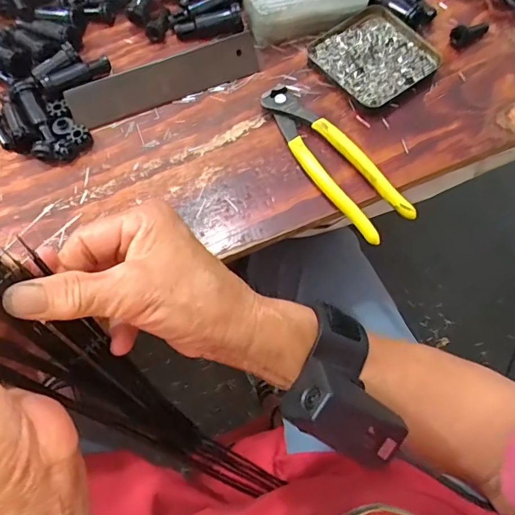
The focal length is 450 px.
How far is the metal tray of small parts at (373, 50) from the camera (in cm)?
41.9
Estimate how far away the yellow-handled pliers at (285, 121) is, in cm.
37.6
